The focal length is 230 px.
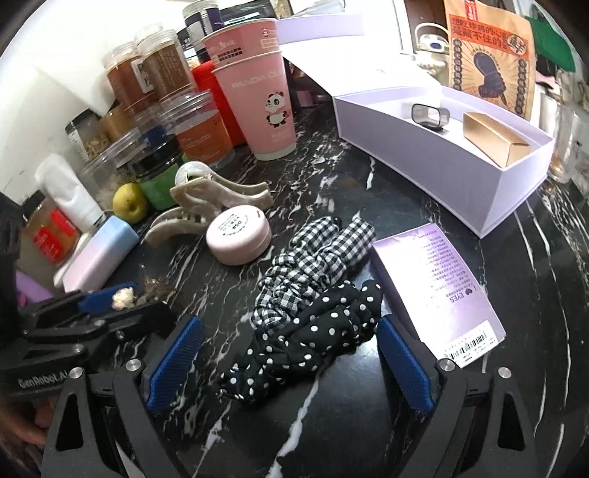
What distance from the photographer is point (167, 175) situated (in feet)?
0.765

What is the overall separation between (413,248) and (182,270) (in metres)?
0.179

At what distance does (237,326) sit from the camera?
0.136 m

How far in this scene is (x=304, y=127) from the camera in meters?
0.346

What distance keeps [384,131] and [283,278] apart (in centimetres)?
17.7

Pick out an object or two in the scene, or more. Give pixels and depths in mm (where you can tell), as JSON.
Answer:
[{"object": "open lavender box", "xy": [426, 162], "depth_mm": 165}, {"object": "black polka-dot scrunchie", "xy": [306, 339], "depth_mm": 99}, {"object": "gingham scrunchie", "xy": [313, 256], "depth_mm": 137}, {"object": "flat purple box", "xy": [437, 290], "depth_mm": 105}, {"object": "gold carton", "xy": [494, 140]}]

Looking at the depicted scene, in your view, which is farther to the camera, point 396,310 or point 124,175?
point 124,175

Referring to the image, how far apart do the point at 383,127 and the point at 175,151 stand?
229 millimetres

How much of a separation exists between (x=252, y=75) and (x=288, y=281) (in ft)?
0.701

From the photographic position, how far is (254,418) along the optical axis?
0.094 m

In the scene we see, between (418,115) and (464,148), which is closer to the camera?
(464,148)

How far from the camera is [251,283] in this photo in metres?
0.157

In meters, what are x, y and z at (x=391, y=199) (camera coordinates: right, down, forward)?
(0.083, -0.034, 0.185)

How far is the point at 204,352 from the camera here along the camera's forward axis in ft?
0.416

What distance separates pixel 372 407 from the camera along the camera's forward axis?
0.286 feet

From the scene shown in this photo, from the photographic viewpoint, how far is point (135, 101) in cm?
22.8

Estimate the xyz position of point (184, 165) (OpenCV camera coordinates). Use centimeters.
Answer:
(-10.2, -7.0, 19.2)

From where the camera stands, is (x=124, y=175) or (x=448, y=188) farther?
(x=124, y=175)
